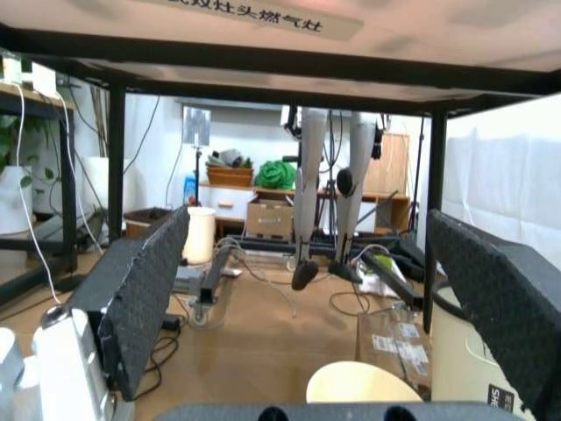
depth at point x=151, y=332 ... 3.5 inches.
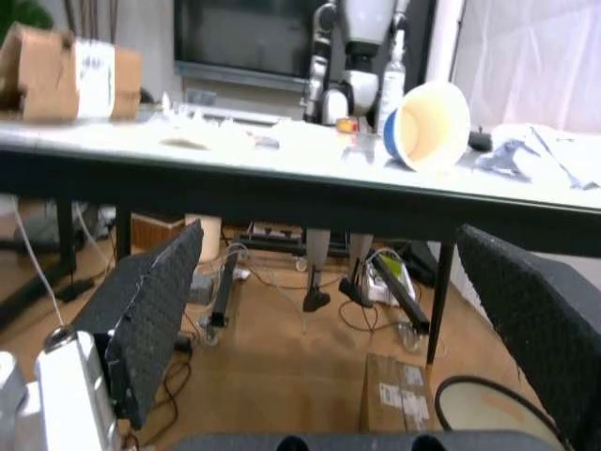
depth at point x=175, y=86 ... 98.5 inches.
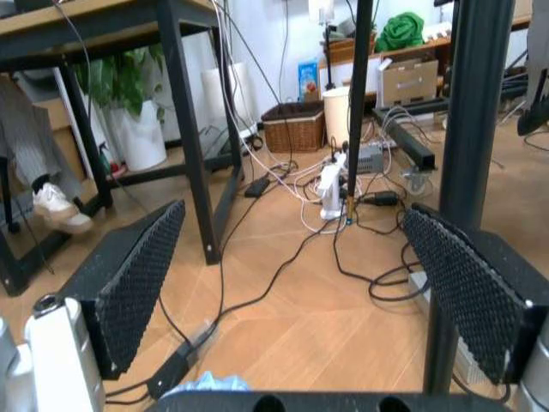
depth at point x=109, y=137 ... 92.3 inches.
